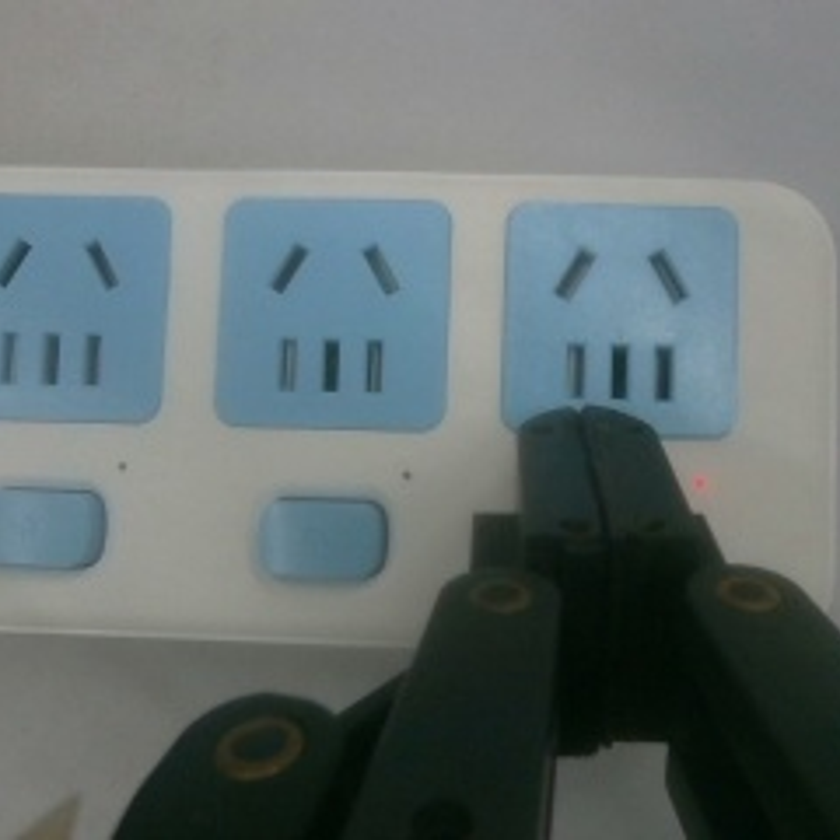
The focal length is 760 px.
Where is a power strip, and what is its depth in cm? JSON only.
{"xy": [159, 390], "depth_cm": 11.2}
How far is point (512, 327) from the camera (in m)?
0.11
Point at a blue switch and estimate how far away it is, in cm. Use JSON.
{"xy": [40, 523], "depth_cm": 10.9}
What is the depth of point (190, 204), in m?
0.11
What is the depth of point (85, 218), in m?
0.12
